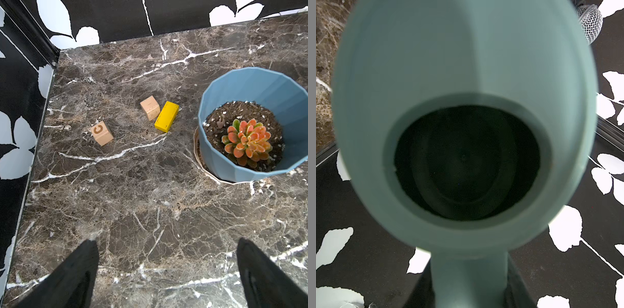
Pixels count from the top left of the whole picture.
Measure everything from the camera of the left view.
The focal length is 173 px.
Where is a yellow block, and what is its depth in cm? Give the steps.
Pixel: (166, 116)
Edge pixels: (159, 130), (174, 103)
Apparent span = sqrt((174 - 159)**2 + (130 - 103)**2) = 31 px
Physical span ~ 6.2 cm
Distance from the camera = focal length * physical span / apparent span = 173 * 6.2 / 31 = 34.6 cm
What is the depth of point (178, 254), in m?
0.272
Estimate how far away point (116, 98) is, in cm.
39.7
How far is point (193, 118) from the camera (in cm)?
35.6
